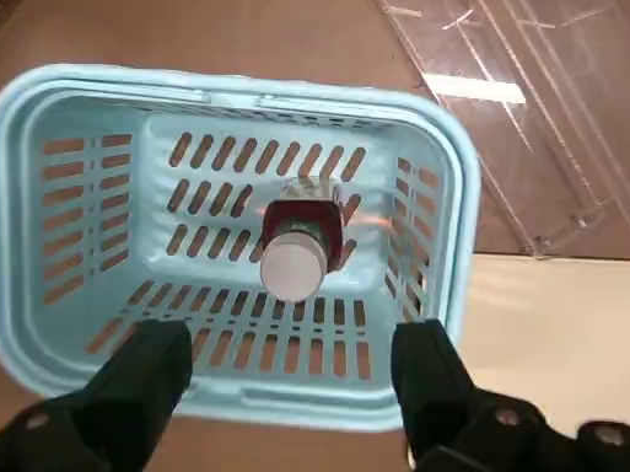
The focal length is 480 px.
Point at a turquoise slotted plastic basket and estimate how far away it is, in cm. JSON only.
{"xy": [129, 177], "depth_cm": 46.2}
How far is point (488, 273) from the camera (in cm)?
49.1
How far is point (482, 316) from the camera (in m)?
0.498
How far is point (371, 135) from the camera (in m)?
0.468
